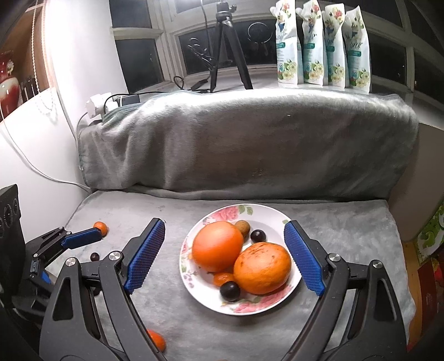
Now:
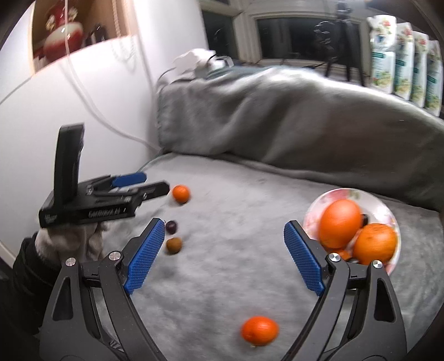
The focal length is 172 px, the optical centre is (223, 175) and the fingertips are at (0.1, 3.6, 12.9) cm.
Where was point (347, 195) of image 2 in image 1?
[237, 212]
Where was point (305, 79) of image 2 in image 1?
[170, 105]
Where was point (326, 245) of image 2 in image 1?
[204, 270]
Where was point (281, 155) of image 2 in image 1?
[173, 180]
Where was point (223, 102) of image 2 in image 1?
[115, 143]
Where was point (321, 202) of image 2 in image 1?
[202, 224]
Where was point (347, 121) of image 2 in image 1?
[217, 136]
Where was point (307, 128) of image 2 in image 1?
[182, 153]
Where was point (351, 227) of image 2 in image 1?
[222, 251]
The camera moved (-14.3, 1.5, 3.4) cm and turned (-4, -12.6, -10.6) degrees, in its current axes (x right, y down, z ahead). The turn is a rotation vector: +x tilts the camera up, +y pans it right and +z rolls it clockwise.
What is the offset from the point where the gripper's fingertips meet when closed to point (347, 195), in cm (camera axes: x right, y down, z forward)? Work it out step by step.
Match in image 1: (237, 212)
Lens distortion: too large to triangulate
Estimated depth ≈ 24.1 cm
Right of the camera ≈ 21.9 cm
Down from the camera ≈ 3.5 cm
From the fingertips = (right, down, depth) - fingertips = (21.9, 3.5, 24.1) - (0.1, 3.6, 12.9) = (21.8, -0.1, 11.2) cm
Would closing now pinch that exact spot? no
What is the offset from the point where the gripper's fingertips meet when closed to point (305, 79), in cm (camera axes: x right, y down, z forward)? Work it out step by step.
Match in image 1: (170, 105)
Lens distortion: too large to triangulate
Estimated depth ≈ 23.4 cm
Right of the camera ≈ 14.0 cm
Down from the camera ≈ -16.4 cm
From the fingertips = (right, down, depth) - fingertips = (14.0, -16.4, 23.4) - (0.1, 3.6, 12.9) = (13.9, -20.0, 10.5) cm
Would closing now pinch that exact spot? no
